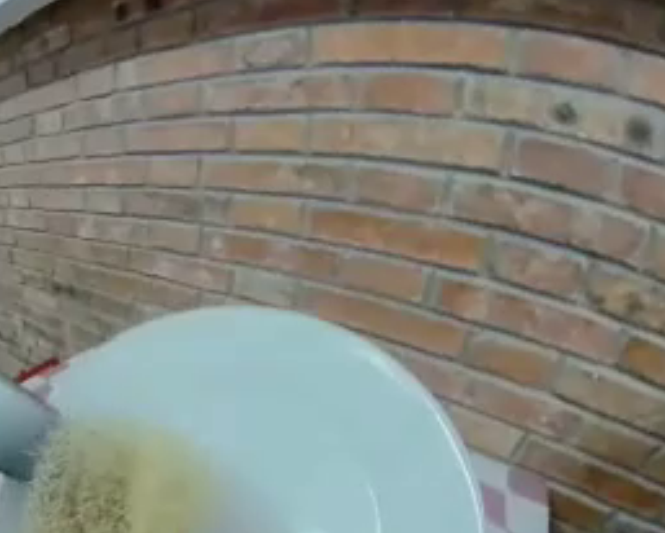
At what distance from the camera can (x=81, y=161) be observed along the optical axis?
71.0 cm

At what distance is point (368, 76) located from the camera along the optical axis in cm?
51.7

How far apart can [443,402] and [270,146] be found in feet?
1.430

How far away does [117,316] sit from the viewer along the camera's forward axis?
77.9 centimetres

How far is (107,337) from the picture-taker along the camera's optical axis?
0.809m

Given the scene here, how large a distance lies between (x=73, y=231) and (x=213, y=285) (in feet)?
1.320

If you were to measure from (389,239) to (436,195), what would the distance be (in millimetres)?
80

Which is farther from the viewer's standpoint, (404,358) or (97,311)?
(97,311)

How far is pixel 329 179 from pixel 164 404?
18.94 inches

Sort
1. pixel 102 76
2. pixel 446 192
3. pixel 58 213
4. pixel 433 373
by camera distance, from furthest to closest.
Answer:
pixel 58 213
pixel 102 76
pixel 433 373
pixel 446 192

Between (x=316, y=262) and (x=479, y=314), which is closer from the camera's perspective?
(x=479, y=314)

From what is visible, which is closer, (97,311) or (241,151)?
(241,151)

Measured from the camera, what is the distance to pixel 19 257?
88.0cm

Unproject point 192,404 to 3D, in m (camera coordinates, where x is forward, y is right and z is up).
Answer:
(0.116, -0.043, -0.045)

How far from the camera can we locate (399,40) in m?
0.495

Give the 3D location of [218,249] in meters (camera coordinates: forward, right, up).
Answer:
(0.649, -0.184, 0.032)

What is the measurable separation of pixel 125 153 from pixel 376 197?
1.501 ft

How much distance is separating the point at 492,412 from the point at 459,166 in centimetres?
31.8

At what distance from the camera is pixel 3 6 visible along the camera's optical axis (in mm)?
511

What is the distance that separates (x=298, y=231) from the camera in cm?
59.5

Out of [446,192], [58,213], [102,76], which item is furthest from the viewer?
[58,213]

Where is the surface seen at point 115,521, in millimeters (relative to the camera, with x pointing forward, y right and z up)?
(79, -53, -69)

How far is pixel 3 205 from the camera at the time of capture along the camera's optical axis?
85.0 centimetres
